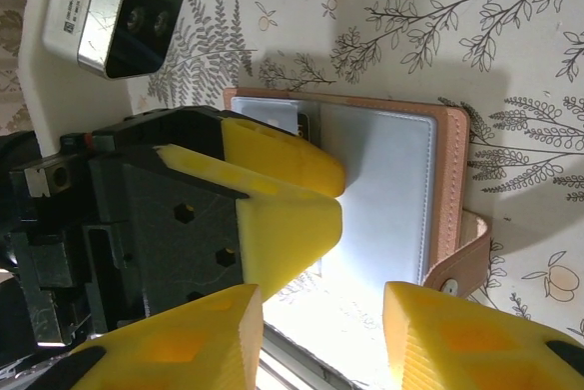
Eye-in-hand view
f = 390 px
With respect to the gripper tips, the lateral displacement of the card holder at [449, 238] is 2.0 inches to the right.
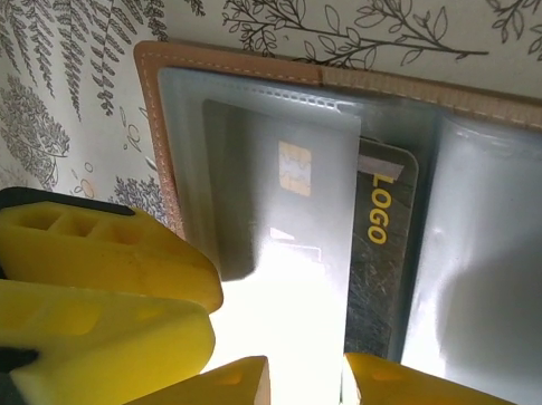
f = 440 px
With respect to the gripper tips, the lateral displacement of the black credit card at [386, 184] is 0.6 inches to the right.
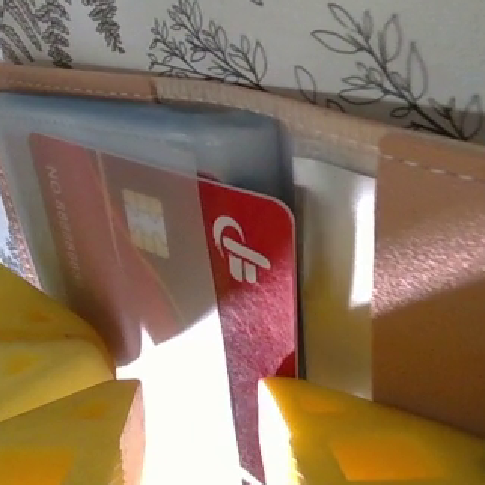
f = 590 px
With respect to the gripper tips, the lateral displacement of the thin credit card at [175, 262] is 0.2 inches to the left.
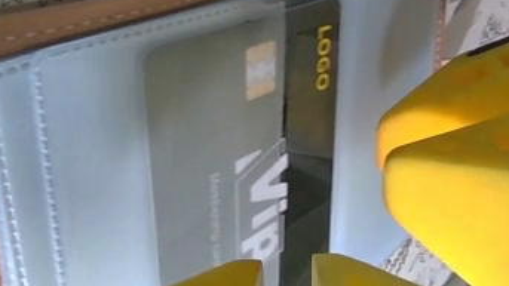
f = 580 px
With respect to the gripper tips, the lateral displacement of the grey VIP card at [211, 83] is 0.6 inches to the left.
